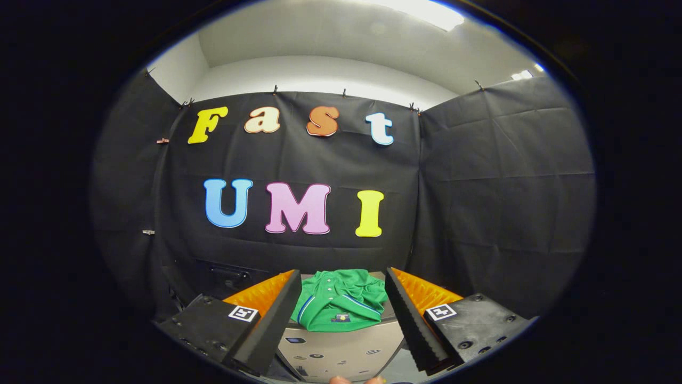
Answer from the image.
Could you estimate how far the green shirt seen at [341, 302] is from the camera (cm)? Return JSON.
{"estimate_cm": 32.3}
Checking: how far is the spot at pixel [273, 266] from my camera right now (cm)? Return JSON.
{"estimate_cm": 83.9}
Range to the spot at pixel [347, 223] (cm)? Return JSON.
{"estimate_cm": 95.6}
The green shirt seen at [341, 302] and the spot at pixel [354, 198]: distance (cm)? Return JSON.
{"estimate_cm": 71.0}
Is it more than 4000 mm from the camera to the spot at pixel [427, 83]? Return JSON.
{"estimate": false}
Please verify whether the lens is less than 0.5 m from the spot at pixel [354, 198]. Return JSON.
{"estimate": false}
